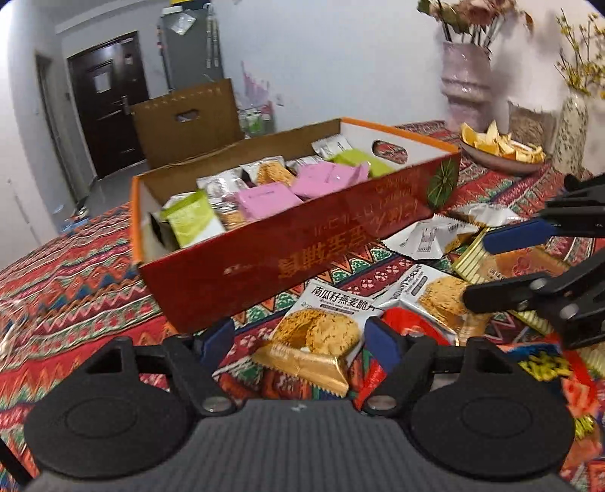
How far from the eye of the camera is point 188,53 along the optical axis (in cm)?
206.9

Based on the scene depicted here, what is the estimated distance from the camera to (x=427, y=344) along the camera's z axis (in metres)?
0.088

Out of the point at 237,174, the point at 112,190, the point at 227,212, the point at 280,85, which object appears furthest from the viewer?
the point at 112,190

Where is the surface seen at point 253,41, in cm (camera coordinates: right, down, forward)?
(-33.5, -149.6, 158.7)

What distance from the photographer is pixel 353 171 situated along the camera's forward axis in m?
0.312

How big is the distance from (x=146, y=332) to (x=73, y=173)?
12.414 feet

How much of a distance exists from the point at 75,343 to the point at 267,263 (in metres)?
0.195

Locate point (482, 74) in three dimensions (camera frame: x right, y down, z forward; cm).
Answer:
(42.1, -41.2, 45.7)

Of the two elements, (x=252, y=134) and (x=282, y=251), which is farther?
(x=252, y=134)

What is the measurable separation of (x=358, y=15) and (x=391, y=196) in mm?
1065

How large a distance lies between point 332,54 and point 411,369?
1.356 m

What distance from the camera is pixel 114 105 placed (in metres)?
3.129

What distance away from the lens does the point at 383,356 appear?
0.108 meters

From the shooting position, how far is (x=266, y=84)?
170.1 centimetres

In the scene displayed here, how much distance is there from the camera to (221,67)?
2302mm

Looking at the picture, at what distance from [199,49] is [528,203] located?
2919 mm

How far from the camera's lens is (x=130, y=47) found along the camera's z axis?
9.076 feet

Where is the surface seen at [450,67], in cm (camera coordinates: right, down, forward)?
(35.5, -43.8, 49.6)

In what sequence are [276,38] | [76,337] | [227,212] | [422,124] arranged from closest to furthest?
[76,337] → [227,212] → [422,124] → [276,38]

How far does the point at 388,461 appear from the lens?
0.040m

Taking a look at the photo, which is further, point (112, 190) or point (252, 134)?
point (112, 190)

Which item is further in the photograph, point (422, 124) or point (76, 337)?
point (422, 124)

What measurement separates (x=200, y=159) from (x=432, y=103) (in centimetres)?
79.8
